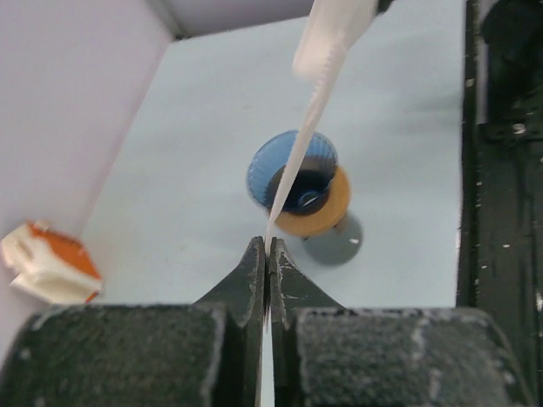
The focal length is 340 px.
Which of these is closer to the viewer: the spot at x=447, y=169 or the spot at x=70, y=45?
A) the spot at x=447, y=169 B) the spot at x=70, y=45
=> A
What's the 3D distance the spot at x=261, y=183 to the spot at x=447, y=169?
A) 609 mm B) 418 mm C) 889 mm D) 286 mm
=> D
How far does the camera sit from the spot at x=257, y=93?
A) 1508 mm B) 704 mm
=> B
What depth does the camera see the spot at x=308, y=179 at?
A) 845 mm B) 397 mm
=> B
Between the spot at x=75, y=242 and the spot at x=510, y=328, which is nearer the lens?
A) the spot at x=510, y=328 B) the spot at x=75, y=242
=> A
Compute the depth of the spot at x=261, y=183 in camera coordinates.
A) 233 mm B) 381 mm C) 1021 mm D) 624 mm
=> B
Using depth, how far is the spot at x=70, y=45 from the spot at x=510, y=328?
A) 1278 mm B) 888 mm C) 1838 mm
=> B
